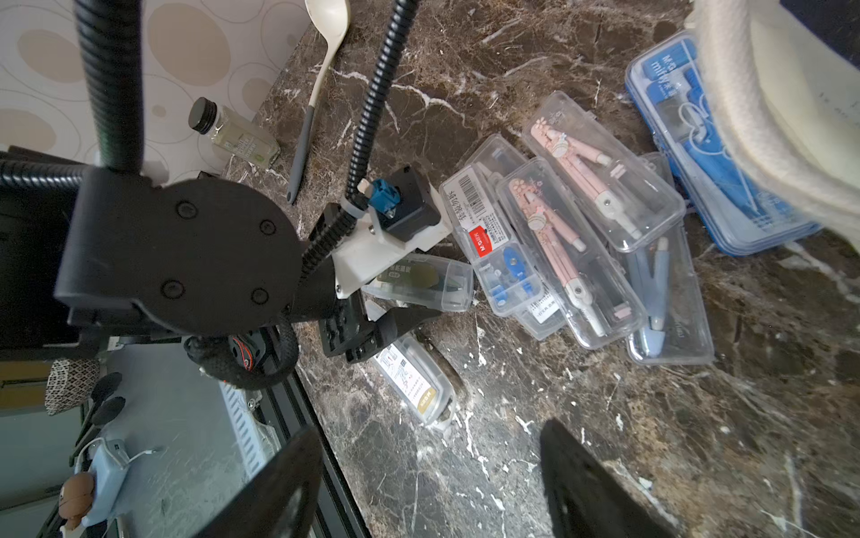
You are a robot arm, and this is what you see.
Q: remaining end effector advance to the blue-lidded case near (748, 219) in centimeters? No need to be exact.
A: About 12 centimetres.
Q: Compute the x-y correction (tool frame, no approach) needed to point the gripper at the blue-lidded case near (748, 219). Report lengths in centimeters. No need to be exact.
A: Right by 20 centimetres / up by 3 centimetres.
